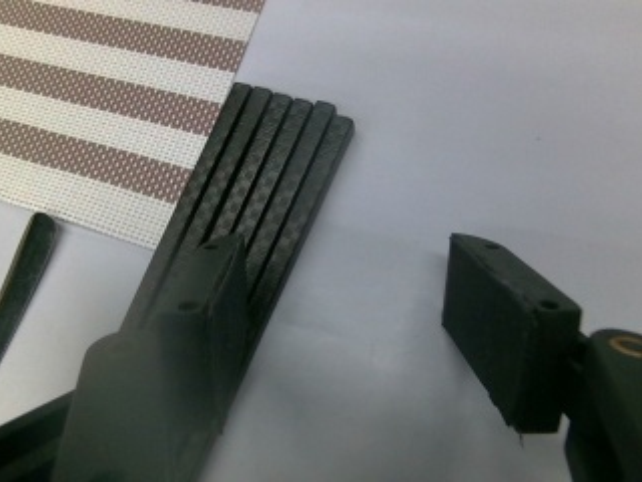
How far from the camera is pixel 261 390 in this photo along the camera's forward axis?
110 mm

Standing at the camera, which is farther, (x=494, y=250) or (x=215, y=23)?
(x=215, y=23)

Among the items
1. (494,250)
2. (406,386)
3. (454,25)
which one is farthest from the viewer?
(454,25)

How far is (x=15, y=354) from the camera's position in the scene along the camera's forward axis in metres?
0.12

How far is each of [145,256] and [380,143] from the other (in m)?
0.07

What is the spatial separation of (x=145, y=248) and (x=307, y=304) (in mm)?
50

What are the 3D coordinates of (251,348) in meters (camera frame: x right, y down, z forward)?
(-0.018, 0.027, 0.111)

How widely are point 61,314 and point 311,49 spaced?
108 millimetres

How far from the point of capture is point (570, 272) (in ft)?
0.36

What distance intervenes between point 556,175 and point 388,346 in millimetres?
63

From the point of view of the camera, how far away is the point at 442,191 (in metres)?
0.12

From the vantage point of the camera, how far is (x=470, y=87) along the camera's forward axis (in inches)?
4.92

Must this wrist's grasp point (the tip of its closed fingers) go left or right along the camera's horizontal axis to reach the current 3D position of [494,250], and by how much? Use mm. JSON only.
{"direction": "right", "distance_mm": 28}

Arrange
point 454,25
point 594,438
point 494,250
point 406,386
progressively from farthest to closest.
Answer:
point 454,25
point 406,386
point 494,250
point 594,438

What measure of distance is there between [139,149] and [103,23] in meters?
0.05

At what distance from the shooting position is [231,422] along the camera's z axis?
109 mm

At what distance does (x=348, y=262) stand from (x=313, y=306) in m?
0.01

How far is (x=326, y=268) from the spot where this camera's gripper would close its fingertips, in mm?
6

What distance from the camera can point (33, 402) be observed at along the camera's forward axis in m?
0.12

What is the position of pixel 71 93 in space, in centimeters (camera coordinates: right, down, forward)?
(-8.3, -4.9, 14.1)

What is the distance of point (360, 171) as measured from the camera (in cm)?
12.2

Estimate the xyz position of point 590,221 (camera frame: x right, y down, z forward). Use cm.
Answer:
(6.8, -0.5, 11.2)

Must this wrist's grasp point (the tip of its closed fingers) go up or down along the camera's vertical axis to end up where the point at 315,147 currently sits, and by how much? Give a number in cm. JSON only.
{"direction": "up", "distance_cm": 3.2}

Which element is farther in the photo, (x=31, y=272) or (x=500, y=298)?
(x=31, y=272)

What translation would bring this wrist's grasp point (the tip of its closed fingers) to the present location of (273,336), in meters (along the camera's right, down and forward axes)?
(-0.018, 0.019, 0.000)

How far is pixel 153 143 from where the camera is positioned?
0.13 m

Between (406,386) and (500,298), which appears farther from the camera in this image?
(406,386)
